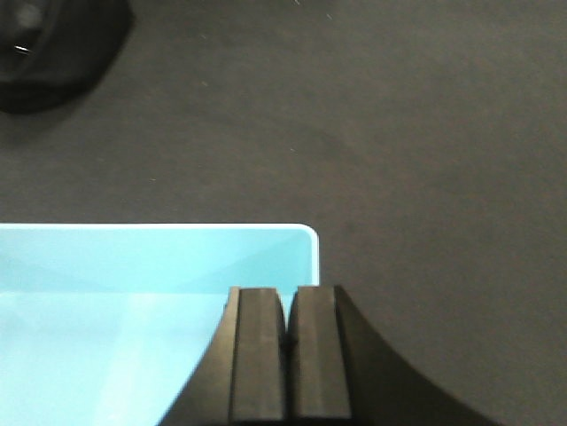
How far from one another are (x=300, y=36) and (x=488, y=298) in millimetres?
445

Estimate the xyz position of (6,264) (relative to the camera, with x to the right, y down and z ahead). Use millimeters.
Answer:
(-228, 52, 363)

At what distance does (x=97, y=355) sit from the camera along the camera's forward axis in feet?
1.170

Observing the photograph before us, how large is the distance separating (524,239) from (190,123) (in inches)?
15.44

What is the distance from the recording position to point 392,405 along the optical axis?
0.235 feet

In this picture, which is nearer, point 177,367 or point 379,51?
point 177,367

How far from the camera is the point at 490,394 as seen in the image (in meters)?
0.338

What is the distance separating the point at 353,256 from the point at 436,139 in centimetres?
18.8

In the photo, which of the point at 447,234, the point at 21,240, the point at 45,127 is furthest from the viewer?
the point at 45,127

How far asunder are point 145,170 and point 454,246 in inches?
13.36

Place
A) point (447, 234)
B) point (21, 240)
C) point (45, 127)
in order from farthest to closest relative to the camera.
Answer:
point (45, 127) > point (447, 234) > point (21, 240)

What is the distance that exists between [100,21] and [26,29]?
106 mm

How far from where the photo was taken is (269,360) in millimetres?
87

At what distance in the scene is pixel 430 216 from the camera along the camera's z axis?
0.443 meters

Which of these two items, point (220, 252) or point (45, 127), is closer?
point (220, 252)

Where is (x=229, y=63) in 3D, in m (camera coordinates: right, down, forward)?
(-0.078, -0.193, 0.620)

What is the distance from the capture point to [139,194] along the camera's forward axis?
0.478 m

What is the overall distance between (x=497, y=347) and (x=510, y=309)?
0.127 feet

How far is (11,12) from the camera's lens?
0.484 metres

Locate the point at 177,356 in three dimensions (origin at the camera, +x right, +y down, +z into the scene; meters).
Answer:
(-0.086, 0.126, 0.356)

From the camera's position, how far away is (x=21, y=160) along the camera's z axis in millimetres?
530

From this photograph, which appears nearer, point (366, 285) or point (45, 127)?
point (366, 285)

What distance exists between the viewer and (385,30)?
2.110 ft
